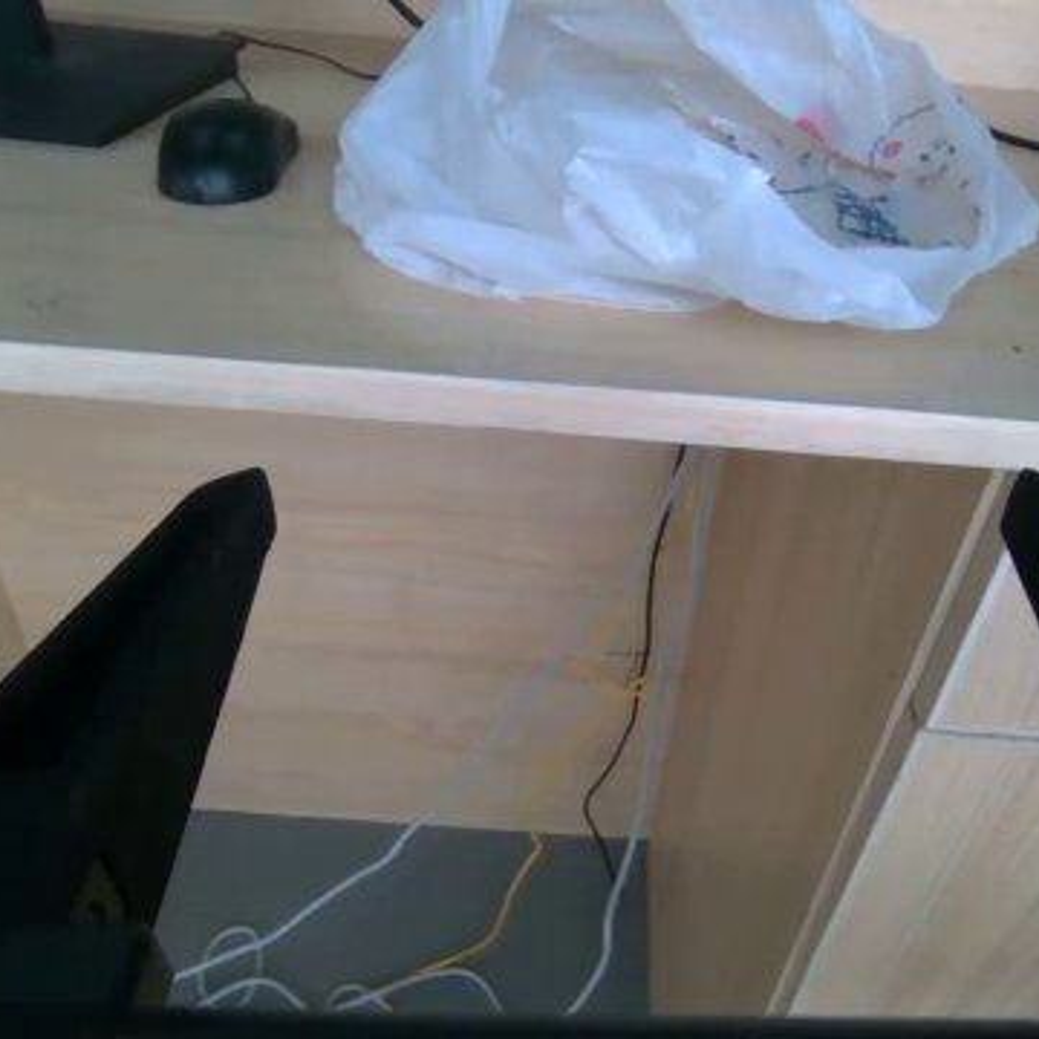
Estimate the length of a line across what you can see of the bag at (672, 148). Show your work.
Actual size ≈ 27.3 cm
Opposite edges: (346, 122), (1013, 176)
Size in the image = sqrt((1013 - 346)^2 + (176 - 122)^2) = 669 px
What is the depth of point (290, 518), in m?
0.910
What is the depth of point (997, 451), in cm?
29.7
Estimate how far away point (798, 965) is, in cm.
52.1
